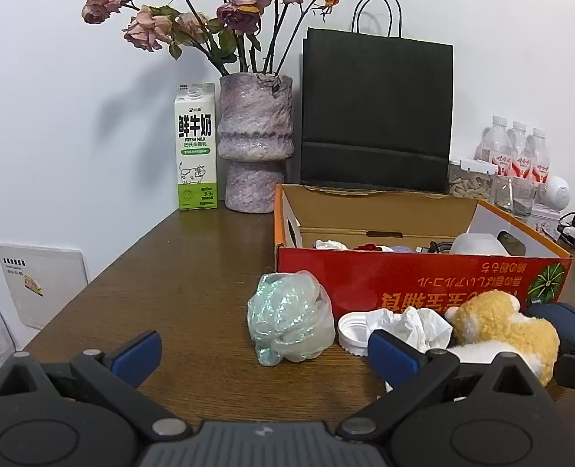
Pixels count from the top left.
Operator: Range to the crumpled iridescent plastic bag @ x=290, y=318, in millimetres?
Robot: The camera is 205 millimetres from the crumpled iridescent plastic bag @ x=290, y=318.
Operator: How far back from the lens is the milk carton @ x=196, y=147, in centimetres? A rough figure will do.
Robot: 55 centimetres or so.
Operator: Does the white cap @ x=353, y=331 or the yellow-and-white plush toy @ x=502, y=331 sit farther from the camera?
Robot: The white cap, I'd say.
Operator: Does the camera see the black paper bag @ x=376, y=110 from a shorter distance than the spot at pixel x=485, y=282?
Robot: No.
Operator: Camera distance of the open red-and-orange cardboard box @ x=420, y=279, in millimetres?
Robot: About 254 millimetres from the camera.
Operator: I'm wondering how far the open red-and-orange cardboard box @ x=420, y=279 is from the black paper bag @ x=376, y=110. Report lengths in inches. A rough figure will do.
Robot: Around 14 inches.
